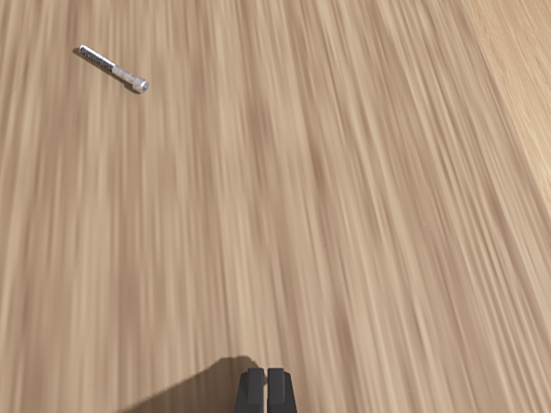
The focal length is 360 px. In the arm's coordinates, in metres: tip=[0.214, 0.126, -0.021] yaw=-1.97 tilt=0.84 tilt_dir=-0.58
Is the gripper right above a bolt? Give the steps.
Bolt: at (115, 70)
Where the gripper would land if lowered straight down: (261, 375)
Offset right in the image ~ -0.066 m
Offset up in the image ~ 0.119 m
Image right, in the arm's axes = (cos(yaw), sin(yaw)) = (cos(-1.97), sin(-1.97)) = (-0.389, -0.921)
Image up, in the arm's axes = (-sin(yaw), cos(yaw)) = (0.921, -0.389)
Move = offset right * image right + offset up * image up = -0.066 * (-0.389, -0.921) + 0.119 * (0.921, -0.389) = (0.135, 0.014) m
Target = tip + move = (0.214, 0.126) + (0.135, 0.014) = (0.349, 0.140) m
Length of the move = sqrt(0.135**2 + 0.014**2) = 0.136 m
Lined up (within 0.02 m)? 0.136 >= 0.02, so no
